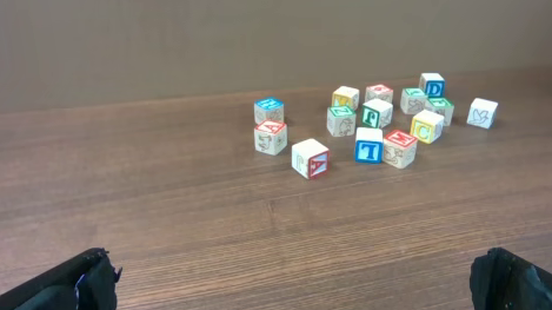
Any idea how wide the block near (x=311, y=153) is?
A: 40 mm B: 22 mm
A
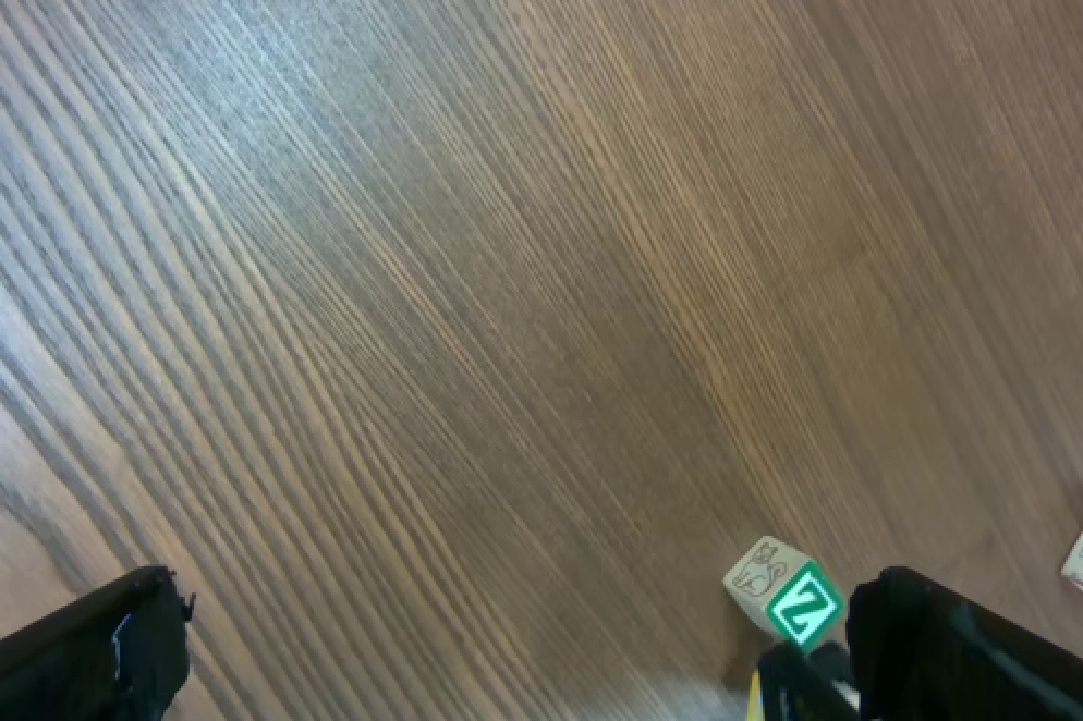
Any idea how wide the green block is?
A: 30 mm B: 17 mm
A
